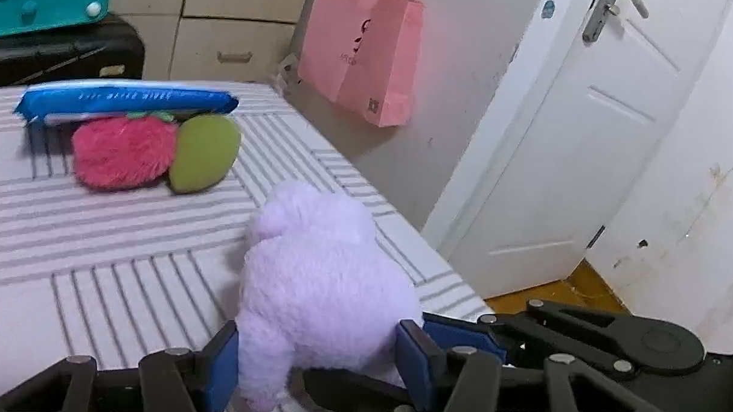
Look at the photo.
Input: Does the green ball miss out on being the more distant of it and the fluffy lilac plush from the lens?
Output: No.
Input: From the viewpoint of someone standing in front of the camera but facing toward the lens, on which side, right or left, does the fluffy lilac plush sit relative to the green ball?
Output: Left.
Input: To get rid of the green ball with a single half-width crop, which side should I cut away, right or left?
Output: Left.
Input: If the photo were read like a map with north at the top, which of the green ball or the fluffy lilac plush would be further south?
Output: The fluffy lilac plush.
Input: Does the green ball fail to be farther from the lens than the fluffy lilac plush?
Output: No.
